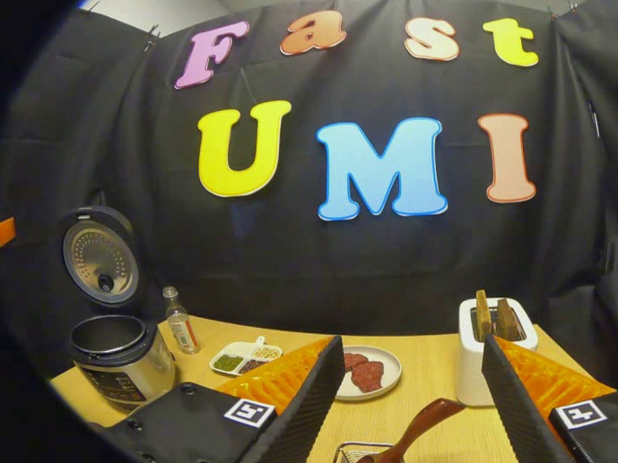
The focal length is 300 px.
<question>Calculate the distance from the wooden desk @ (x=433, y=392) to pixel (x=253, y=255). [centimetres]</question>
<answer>It comes to 64.7 centimetres.</answer>
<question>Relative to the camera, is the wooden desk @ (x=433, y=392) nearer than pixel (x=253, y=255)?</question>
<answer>Yes</answer>
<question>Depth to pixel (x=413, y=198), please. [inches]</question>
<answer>29.3 inches from the camera.</answer>
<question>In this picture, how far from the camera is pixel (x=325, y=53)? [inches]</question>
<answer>Roughly 31.3 inches.</answer>
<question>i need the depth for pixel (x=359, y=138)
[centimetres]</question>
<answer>Close to 77.9 centimetres.</answer>
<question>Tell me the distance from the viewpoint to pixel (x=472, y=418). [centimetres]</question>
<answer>The depth is 31.5 centimetres.</answer>
